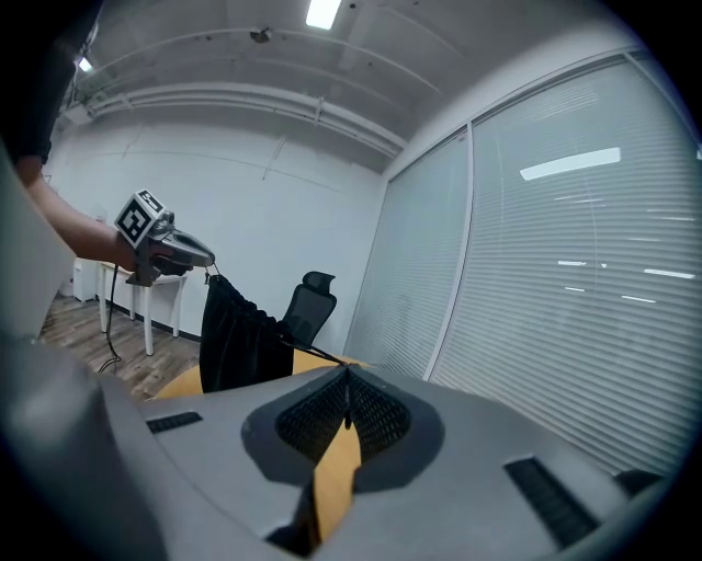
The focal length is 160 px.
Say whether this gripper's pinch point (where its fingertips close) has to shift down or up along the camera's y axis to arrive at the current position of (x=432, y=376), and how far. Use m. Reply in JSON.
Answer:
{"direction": "down", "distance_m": 0.387}

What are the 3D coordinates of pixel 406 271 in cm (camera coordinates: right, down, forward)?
(37.3, -8.1, 109.5)

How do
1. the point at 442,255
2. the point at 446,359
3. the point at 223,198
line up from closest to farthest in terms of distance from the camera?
the point at 446,359 < the point at 442,255 < the point at 223,198

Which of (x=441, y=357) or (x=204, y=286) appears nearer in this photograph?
(x=441, y=357)

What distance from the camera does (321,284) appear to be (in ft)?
4.40

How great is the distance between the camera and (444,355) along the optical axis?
654 millimetres

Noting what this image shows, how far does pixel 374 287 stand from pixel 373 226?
2.477 ft

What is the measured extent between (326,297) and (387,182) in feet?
4.83

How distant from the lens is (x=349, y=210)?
5.830ft

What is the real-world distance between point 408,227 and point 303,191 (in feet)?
3.95

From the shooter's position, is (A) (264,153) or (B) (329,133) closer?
(A) (264,153)

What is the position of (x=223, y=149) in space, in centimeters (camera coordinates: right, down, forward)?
(-146.5, -152.5, 128.8)

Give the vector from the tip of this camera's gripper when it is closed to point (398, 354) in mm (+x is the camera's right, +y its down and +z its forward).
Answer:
(291, 381, 832)

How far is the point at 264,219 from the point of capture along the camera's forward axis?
152.4 centimetres

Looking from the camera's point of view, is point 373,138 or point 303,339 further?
point 373,138

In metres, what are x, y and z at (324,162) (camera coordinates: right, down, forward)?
(-0.326, -1.422, 1.686)

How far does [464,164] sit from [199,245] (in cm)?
125.9

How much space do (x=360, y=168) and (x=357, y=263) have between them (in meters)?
1.23

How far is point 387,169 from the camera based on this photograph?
177.9 cm

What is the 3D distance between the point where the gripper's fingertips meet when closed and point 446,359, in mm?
740

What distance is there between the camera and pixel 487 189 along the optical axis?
1.960 ft

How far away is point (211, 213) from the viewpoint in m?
1.34

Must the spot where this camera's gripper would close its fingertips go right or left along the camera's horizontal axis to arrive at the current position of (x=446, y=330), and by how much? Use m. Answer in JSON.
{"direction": "right", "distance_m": 0.444}

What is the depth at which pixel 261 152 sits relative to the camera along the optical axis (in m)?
1.45

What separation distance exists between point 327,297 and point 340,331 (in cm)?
61.9

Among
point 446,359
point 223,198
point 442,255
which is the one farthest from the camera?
point 223,198

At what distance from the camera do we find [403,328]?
3.189 ft
